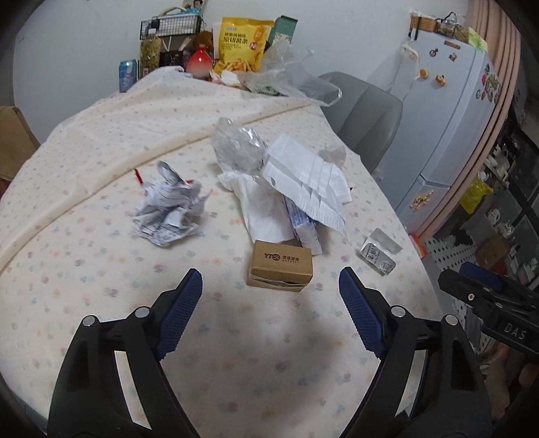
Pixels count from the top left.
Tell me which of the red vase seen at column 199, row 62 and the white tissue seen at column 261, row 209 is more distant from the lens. Looks like the red vase.
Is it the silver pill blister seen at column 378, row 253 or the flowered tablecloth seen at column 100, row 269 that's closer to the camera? The flowered tablecloth is the nearer one.
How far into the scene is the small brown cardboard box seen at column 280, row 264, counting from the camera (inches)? The camera is 5.9 inches from the small brown cardboard box seen at column 280, row 264.
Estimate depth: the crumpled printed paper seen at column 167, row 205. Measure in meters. 0.142 meters or so.
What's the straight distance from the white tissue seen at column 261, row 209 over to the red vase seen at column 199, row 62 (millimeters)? Around 718 millimeters.
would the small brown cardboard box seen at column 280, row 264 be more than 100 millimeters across Nope.
